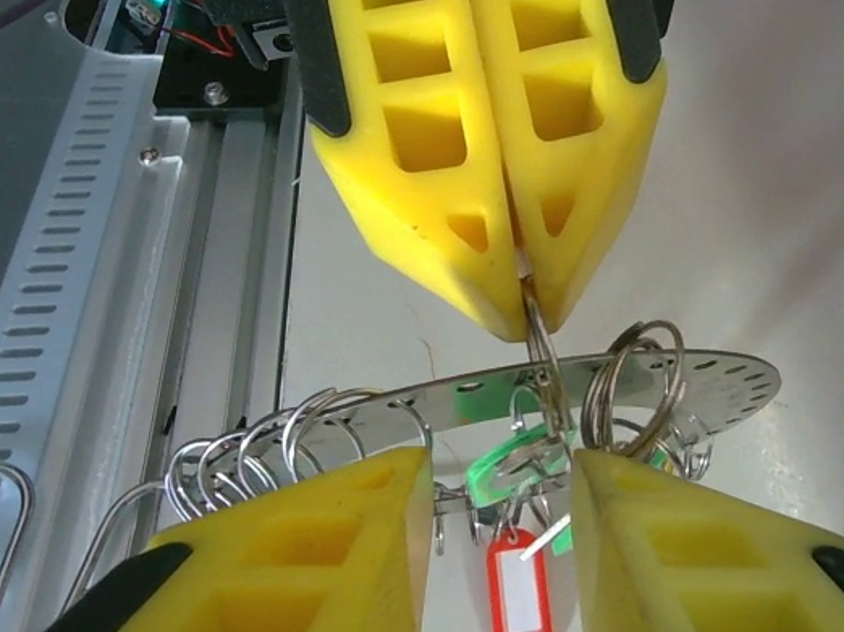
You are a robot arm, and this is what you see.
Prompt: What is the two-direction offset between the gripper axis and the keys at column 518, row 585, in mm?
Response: It's 6 mm to the right and 142 mm down in the gripper's frame.

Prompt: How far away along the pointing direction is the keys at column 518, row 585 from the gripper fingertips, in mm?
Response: Close to 83 mm.

